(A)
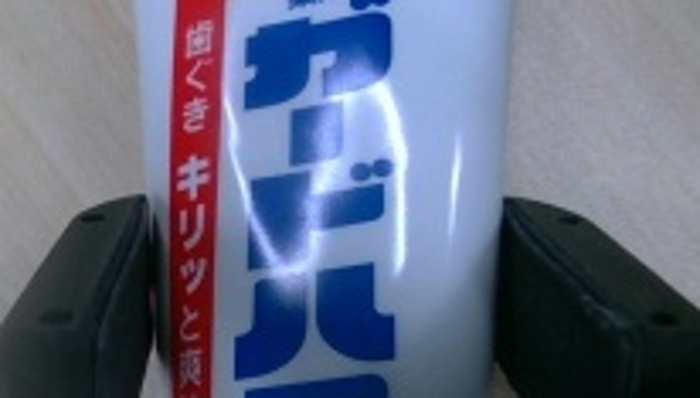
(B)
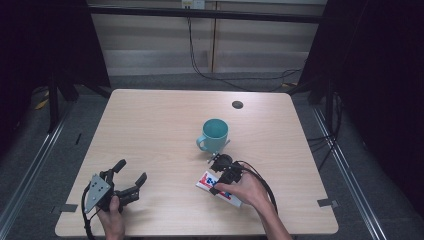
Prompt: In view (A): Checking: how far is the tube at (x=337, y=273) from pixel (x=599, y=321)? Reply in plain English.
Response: That's roughly 33 millimeters.

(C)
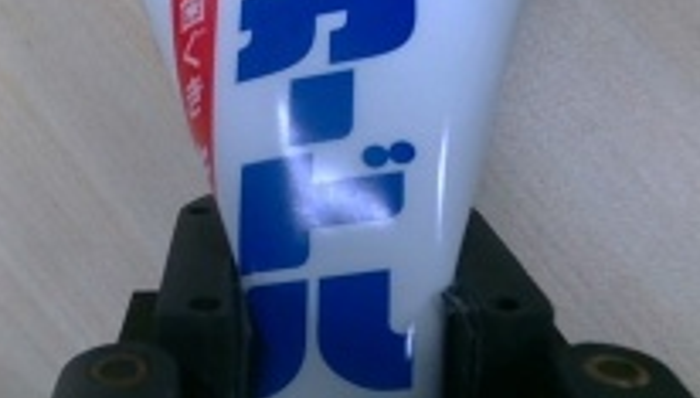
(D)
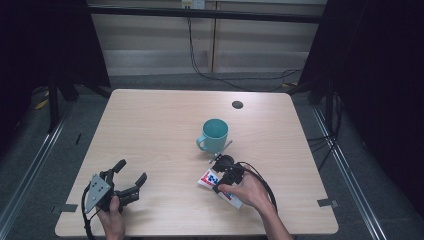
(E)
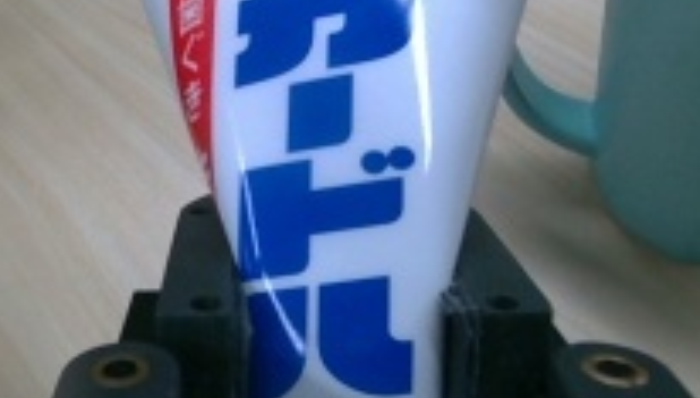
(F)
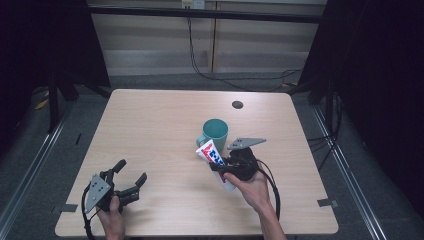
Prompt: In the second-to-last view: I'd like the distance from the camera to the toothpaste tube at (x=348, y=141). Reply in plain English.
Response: About 75 millimeters.

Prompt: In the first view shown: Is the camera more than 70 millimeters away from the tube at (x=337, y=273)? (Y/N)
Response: Y

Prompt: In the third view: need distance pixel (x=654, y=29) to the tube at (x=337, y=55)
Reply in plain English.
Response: Best guess: 63 millimeters.

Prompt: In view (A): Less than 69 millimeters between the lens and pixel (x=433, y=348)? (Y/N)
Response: N

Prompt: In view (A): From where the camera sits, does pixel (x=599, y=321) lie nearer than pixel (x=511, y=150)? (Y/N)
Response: Y

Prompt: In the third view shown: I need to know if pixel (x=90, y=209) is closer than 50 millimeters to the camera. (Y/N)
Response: N

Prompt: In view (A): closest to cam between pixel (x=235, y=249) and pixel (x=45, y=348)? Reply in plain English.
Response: Looks like pixel (x=45, y=348).

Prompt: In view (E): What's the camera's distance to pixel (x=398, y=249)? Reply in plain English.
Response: 77 millimeters from the camera.

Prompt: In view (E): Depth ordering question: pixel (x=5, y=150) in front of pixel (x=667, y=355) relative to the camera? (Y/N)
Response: N

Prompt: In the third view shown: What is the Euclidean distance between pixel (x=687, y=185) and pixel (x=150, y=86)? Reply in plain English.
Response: The distance is about 85 millimeters.

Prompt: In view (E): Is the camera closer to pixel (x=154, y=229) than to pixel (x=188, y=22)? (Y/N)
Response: N

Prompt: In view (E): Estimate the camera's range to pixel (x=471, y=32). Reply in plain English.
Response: About 74 millimeters.

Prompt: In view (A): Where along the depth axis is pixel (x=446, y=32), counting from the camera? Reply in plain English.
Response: Maybe 101 millimeters.

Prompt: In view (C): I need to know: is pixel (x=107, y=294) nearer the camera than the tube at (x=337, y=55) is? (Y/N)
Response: N

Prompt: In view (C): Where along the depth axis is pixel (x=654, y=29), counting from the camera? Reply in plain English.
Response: About 116 millimeters from the camera.

